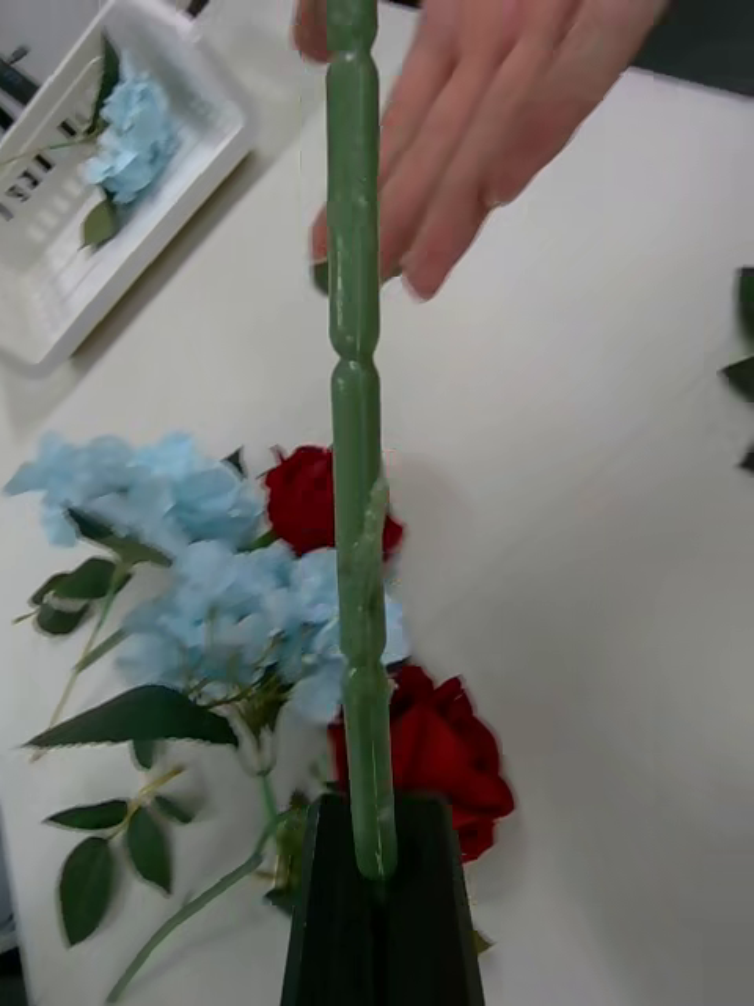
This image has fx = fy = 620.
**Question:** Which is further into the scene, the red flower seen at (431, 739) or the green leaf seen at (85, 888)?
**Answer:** green leaf

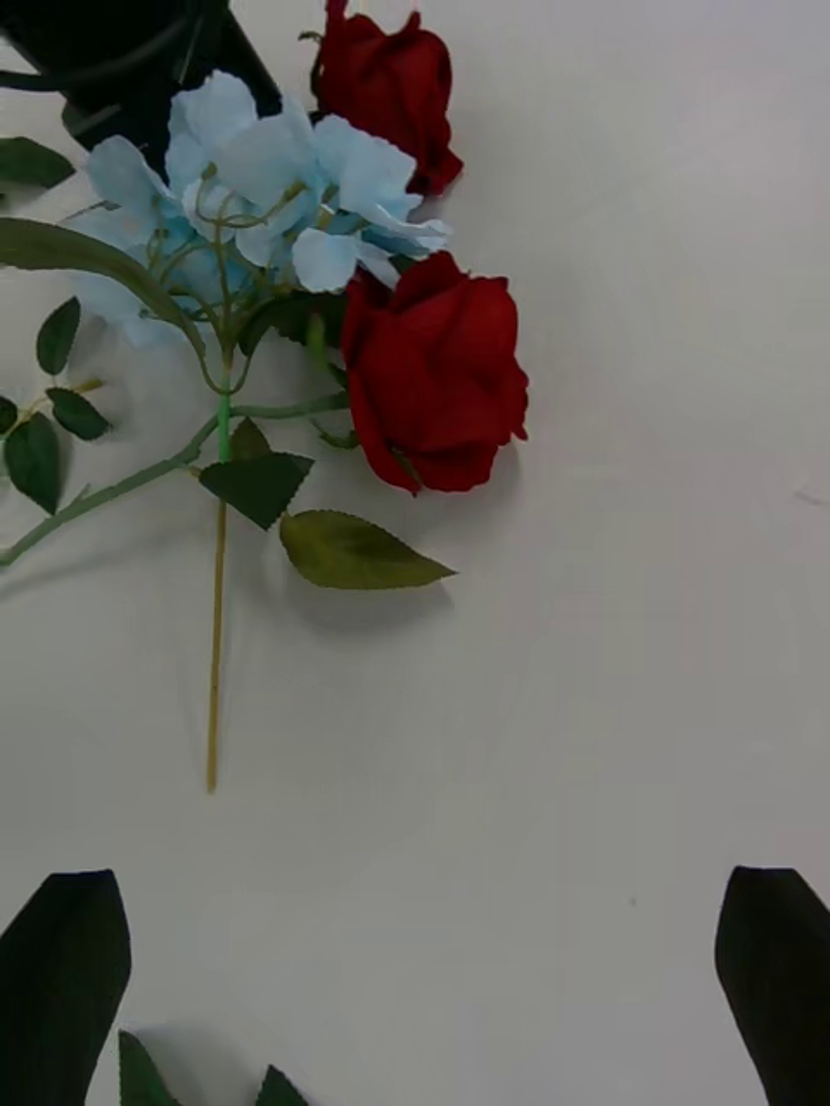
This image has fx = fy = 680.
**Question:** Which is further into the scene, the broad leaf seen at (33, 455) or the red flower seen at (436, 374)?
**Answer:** broad leaf

